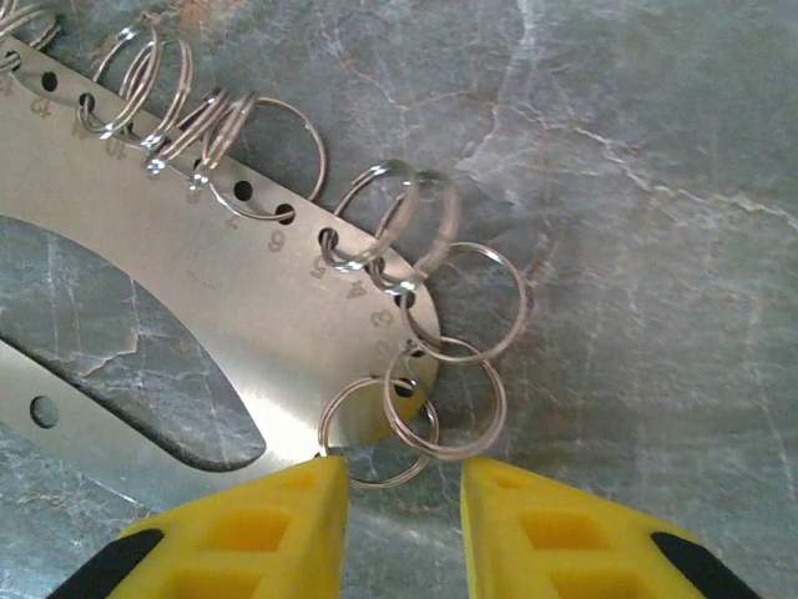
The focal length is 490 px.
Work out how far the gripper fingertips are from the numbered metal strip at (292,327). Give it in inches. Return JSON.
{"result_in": 1.5}
